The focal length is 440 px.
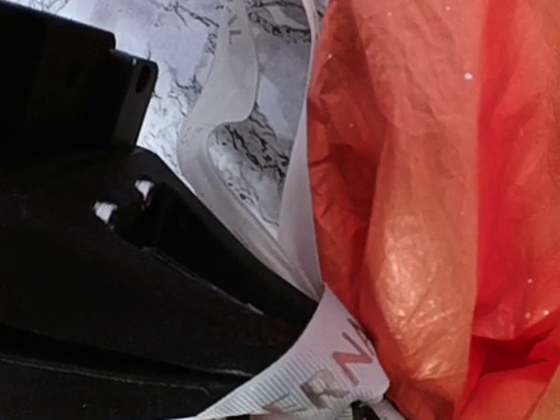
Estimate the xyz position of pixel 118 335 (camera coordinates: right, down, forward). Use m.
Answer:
(-0.026, 0.020, 0.065)

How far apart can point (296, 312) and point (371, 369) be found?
0.021 metres

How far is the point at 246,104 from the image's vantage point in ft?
0.547

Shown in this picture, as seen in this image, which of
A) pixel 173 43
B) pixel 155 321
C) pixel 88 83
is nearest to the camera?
pixel 155 321

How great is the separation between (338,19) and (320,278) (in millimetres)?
65

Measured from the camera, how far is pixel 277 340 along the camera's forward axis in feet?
0.252

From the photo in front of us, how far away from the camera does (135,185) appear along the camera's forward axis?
93mm

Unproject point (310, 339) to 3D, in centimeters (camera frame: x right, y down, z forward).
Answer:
(0.6, 2.5, 8.2)

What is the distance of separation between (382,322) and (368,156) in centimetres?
3.9

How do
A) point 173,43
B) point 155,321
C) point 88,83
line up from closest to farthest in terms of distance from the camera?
point 155,321
point 88,83
point 173,43

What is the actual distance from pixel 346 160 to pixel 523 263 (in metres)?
0.051

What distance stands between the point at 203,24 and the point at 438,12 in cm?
12.9

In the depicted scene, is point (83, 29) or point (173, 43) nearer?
point (83, 29)

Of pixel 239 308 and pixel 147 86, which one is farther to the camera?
pixel 147 86

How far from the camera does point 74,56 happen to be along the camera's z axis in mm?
79

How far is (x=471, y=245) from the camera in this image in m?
0.080

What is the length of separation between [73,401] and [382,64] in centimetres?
9.1

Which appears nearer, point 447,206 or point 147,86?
point 447,206

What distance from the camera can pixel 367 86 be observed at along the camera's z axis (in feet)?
0.319

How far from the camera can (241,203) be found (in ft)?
0.528

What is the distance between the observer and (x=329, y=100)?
0.108 meters

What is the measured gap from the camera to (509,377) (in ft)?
0.286

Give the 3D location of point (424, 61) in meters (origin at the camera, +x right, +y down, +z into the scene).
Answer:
(0.030, -0.031, 0.084)
